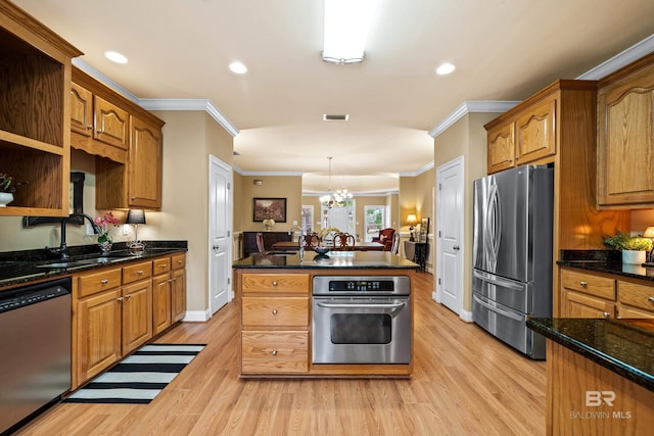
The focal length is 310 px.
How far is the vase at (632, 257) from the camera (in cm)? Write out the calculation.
Edge pixels: (621, 256), (646, 258)
Physical size ~ 19.8 cm
Size in pixels = sqrt((646 - 621)**2 + (258 - 256)**2) = 25 px
Distance from the camera = focal length * physical size / size in pixels = 310 * 19.8 / 25 = 245.5 cm
